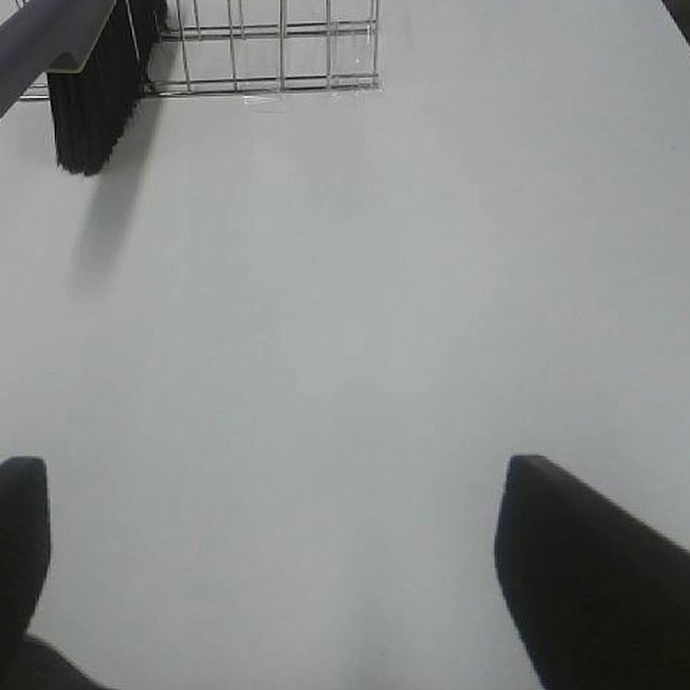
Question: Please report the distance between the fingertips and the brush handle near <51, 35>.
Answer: The distance separating the brush handle near <51, 35> from the fingertips is 378 mm.

